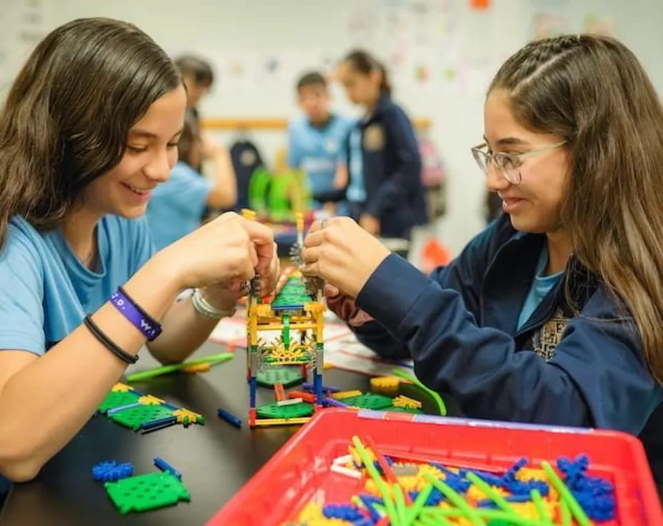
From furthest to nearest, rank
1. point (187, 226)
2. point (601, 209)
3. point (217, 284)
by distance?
point (187, 226)
point (217, 284)
point (601, 209)

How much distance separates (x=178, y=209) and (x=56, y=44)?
59.8 inches

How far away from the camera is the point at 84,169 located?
1.00 meters

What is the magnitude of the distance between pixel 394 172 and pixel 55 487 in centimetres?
288

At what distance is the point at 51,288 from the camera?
0.97 metres

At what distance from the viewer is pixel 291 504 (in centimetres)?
63

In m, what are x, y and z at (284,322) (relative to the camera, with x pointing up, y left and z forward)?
(-0.07, 0.06, 0.89)

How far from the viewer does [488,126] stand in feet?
3.19

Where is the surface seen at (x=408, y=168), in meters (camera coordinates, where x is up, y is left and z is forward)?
(0.45, -0.37, 3.44)

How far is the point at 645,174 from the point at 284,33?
3781 mm

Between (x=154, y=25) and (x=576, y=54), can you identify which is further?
(x=154, y=25)

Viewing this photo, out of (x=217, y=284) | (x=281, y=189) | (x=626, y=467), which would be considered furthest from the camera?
(x=281, y=189)

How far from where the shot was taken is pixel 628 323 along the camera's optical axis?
2.65ft

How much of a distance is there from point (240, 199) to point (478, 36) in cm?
173

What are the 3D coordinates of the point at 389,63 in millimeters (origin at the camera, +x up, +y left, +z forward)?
(1238, -358, 4469)

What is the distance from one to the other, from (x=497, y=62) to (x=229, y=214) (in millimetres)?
3667

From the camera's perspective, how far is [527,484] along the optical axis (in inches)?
25.7

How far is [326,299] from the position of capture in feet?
3.67

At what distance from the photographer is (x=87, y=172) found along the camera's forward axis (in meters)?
1.00

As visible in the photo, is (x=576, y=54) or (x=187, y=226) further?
(x=187, y=226)

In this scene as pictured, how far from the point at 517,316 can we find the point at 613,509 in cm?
46

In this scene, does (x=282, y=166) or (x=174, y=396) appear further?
(x=282, y=166)

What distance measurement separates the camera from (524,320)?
1045 millimetres
